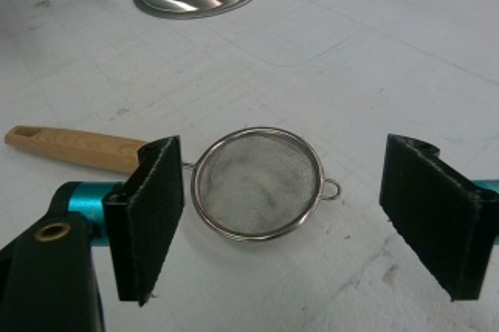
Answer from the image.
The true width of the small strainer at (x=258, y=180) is 7 centimetres.
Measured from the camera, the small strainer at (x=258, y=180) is 19 centimetres away.
